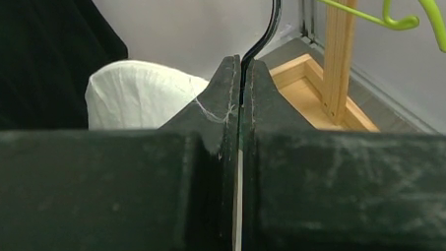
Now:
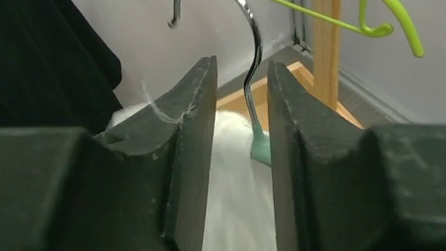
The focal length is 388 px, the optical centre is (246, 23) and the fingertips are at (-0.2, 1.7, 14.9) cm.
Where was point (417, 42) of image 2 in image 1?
[444, 36]
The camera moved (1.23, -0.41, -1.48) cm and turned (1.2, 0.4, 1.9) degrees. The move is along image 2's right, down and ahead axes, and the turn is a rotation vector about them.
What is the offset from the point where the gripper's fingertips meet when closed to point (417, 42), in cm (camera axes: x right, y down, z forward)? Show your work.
Match in image 1: (444, 36)
Lens distortion: small
Corrected for the turn = (444, 36) rotated by (-1.2, -0.4, -1.9) degrees = (441, 38)
Shift in x = 441 - 417 = 24 px
Pixels from centre = 441 - 246 = 195 px
Depth = (focal length * move right - pixels from centre * move ahead) / shift = (388 * 1.23 - 195 * (-1.48)) / 24 = (477.24 - (-288.6)) / 24 = 765.84 / 24 = 31.9 cm
Right of the camera = (x - centre x) * depth / focal length = (417 - 246) * 31.9 / 388 = 14.1 cm
Down from the camera = (y - centre y) * depth / focal length = (42 - 23) * 31.9 / 388 = 1.6 cm
From the fingertips = (right, down, depth) - fingertips = (14.1, 1.6, 31.9) - (-0.2, 1.7, 14.9) = (14.3, -0.1, 17.0) cm
Would the fingertips close on that exact spot? no
